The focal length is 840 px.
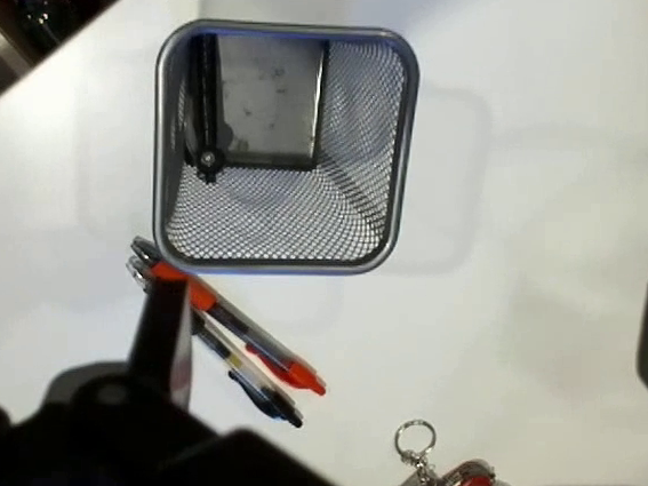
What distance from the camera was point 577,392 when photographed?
531 millimetres

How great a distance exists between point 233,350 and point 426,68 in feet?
0.624

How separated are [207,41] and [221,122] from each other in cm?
4.3

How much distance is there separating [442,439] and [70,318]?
0.239 m

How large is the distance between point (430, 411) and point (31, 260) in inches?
9.95

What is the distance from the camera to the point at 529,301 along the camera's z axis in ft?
1.642

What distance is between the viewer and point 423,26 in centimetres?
43.0

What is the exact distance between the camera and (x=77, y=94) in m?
0.418

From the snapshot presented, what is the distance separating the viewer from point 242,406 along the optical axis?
50.0 centimetres

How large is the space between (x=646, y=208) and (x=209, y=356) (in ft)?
0.856

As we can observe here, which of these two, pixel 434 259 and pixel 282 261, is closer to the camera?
pixel 282 261

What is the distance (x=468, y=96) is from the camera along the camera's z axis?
44.7cm

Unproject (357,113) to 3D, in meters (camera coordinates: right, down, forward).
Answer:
(0.017, -0.067, 0.433)

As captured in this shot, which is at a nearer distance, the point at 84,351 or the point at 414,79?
the point at 414,79

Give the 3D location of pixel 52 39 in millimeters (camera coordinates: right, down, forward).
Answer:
(-241, -181, 722)

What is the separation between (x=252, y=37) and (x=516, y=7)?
0.136 metres

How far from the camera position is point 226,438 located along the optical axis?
9.8 centimetres

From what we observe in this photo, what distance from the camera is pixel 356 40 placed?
0.414 metres

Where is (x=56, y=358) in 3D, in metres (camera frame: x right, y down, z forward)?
(-0.152, 0.066, 0.468)

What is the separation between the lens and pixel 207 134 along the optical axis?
1.417 ft

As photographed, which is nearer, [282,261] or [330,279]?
[282,261]
